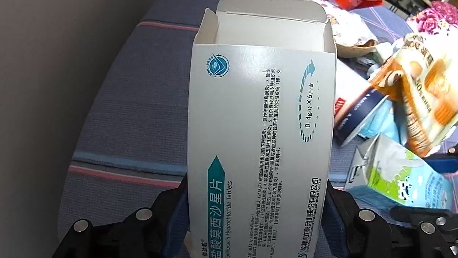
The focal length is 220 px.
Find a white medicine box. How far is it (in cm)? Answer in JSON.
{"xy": [260, 134], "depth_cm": 8.7}
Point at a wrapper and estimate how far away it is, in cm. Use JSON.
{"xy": [428, 82], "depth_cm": 16.5}
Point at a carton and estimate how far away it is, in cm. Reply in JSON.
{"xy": [399, 174], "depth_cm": 14.9}
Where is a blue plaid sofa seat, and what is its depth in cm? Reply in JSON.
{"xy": [121, 97], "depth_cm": 16.0}
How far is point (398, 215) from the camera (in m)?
0.140
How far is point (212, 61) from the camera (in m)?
0.086
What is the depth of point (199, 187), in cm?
9.2
